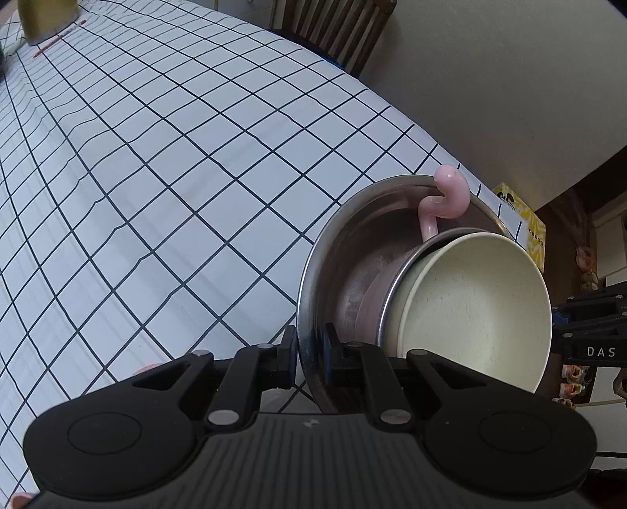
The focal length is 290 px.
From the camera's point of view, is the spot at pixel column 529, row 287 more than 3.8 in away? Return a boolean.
True

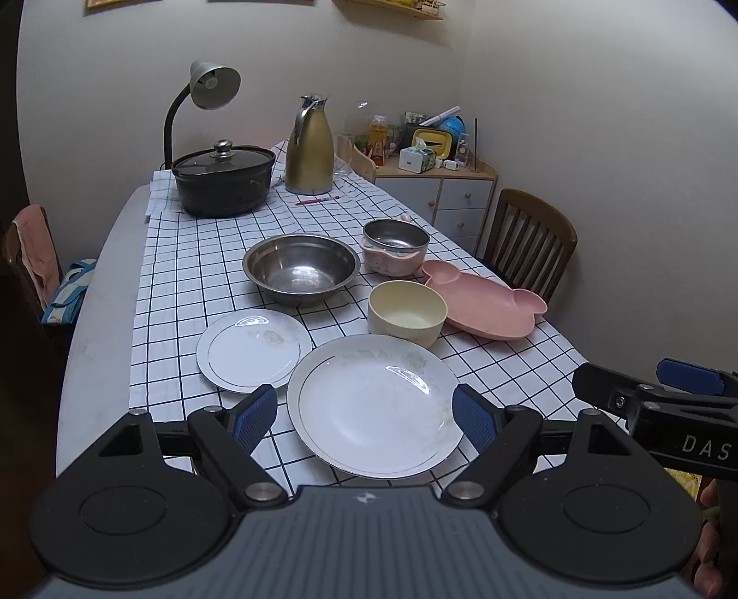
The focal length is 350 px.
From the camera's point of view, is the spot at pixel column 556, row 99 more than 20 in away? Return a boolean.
True

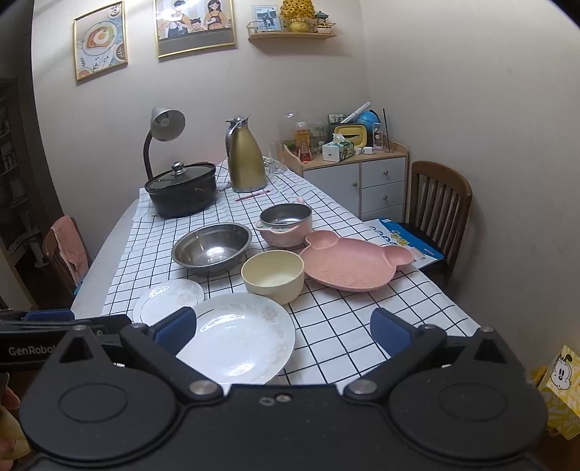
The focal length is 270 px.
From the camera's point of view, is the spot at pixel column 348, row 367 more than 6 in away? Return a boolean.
True

